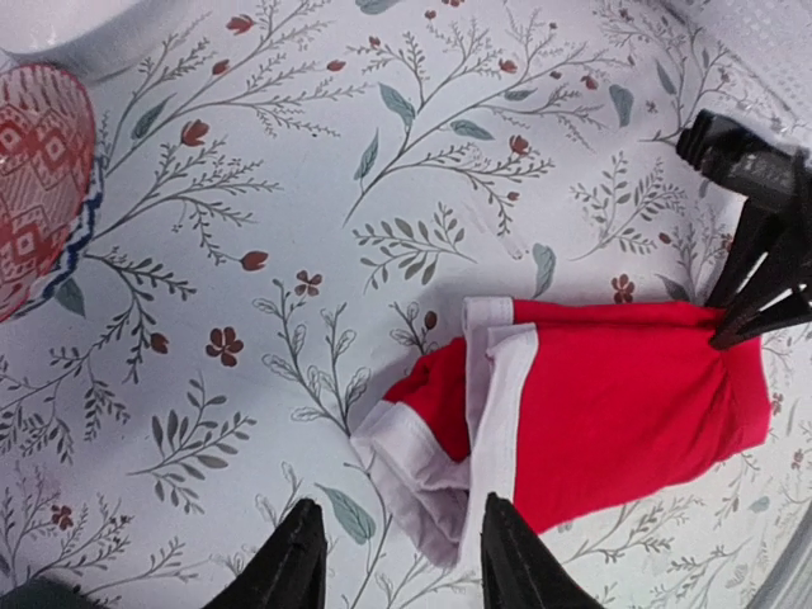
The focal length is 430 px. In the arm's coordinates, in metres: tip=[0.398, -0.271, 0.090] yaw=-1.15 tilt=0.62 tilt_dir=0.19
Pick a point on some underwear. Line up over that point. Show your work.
Underwear: at (567, 411)
Where the gripper would land: (374, 456)
Offset right in the picture ≈ 0.083 m
Offset up in the picture ≈ 0.016 m
Picture right, in the arm's axes = (cos(yaw), sin(yaw)) = (cos(-1.15), sin(-1.15)) = (0.408, -0.913)
Picture up, in the arm's axes = (-sin(yaw), cos(yaw)) = (0.913, 0.408)
Move = offset right × picture right + offset up × picture up = 0.083 × (0.408, -0.913) + 0.016 × (0.913, 0.408) = (0.048, -0.069) m
Target = tip + move = (0.398, -0.271) + (0.048, -0.069) = (0.446, -0.340) m
Distance to move = √(0.048² + (-0.069)²) = 0.084 m
Lined up before the move (within 0.02 m)? 0.084 ≥ 0.02, so no
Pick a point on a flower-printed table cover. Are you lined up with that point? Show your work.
Flower-printed table cover: at (331, 170)
Where the gripper would land: (374, 456)
Offset right in the picture ≈ -0.019 m
Offset up in the picture ≈ 0.126 m
Picture right, in the arm's axes = (cos(yaw), sin(yaw)) = (cos(-1.15), sin(-1.15)) = (0.408, -0.913)
Picture up, in the arm's axes = (-sin(yaw), cos(yaw)) = (0.913, 0.408)
Move = offset right × picture right + offset up × picture up = -0.019 × (0.408, -0.913) + 0.126 × (0.913, 0.408) = (0.107, 0.069) m
Target = tip + move = (0.398, -0.271) + (0.107, 0.069) = (0.505, -0.202) m
Distance to move = √(0.107² + 0.069²) = 0.127 m
Lined up (within 0.02 m)? 0.127 ≥ 0.02, so no
